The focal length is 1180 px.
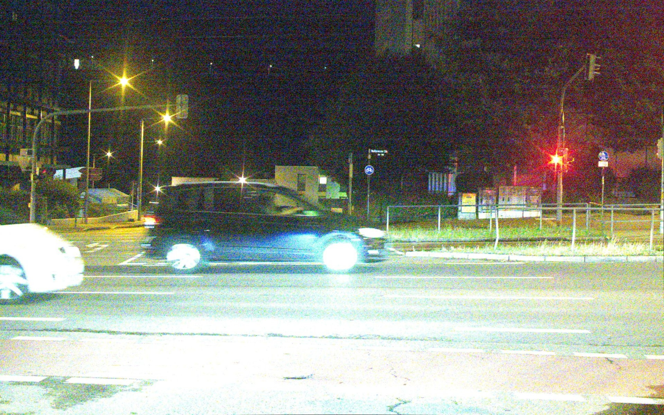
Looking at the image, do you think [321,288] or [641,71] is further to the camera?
[641,71]

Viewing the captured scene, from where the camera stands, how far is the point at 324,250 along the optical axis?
68.6ft

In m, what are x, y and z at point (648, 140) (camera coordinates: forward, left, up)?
(55.51, -14.95, 2.94)

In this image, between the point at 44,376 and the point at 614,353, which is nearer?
the point at 44,376

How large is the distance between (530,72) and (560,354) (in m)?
40.4

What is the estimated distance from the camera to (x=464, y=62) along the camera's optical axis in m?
63.3

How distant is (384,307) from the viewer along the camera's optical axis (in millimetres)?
15821

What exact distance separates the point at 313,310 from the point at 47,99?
6422 cm

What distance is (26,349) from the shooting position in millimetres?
11351

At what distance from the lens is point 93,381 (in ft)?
30.9

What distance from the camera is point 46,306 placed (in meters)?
15.5

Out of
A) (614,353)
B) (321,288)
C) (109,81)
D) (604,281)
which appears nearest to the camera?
(614,353)

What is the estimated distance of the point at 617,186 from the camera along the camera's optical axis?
191 ft

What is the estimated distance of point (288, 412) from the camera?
8.40 meters

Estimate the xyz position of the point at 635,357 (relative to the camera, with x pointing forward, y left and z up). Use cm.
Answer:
(1167, -301, -151)

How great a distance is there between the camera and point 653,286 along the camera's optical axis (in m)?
19.0

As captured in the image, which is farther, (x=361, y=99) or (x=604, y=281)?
(x=361, y=99)

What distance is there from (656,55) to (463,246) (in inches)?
1084

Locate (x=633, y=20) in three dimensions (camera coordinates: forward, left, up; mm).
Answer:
(52664, -13501, 8047)

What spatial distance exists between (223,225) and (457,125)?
3911cm

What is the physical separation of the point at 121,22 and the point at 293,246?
9.60 m

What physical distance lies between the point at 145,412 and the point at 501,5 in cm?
4638

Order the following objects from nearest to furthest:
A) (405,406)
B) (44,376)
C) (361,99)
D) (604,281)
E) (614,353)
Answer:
1. (405,406)
2. (44,376)
3. (614,353)
4. (604,281)
5. (361,99)
